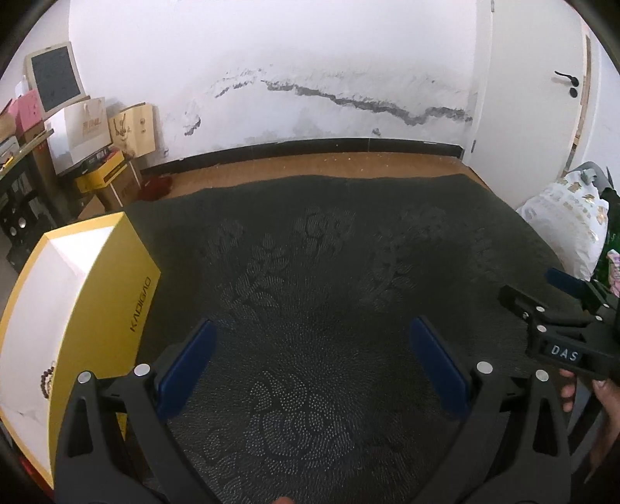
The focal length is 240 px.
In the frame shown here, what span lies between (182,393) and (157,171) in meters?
1.820

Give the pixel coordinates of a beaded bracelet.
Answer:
(47, 382)

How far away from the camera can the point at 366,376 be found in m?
0.196

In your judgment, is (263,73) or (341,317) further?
(263,73)

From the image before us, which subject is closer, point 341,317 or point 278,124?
point 341,317

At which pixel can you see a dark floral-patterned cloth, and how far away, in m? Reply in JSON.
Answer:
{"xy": [310, 271], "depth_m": 0.284}

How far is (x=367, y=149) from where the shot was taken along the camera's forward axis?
1503 mm

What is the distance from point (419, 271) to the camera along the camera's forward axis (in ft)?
0.912

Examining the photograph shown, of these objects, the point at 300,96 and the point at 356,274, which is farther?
the point at 300,96

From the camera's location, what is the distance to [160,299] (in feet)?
0.832

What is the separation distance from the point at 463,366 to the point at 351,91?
1.558 m

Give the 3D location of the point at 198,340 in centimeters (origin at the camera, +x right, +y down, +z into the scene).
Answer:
(-4.8, 3.8, 9.0)

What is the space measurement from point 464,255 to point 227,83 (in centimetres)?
146.6

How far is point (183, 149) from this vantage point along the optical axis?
1339 millimetres

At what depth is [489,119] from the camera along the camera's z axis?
108.1 cm

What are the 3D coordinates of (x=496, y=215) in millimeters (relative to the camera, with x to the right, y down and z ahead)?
(364, -72, 362)

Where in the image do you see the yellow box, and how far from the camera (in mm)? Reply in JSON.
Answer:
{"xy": [112, 295], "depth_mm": 176}

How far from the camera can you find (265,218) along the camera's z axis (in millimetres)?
354

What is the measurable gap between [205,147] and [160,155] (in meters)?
0.350

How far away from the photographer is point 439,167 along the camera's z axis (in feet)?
4.639
